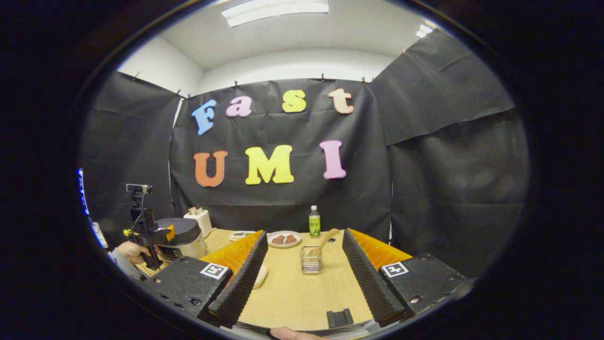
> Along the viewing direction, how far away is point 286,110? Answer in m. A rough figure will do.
Estimated at 1.11 meters.
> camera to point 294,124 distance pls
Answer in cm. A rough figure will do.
The depth is 111 centimeters.
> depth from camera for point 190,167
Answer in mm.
Around 987 millimeters.
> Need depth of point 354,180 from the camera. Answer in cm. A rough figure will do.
I'd say 105 centimeters.
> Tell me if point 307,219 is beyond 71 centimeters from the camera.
yes
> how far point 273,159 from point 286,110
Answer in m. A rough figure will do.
Somewhere around 0.45 meters.
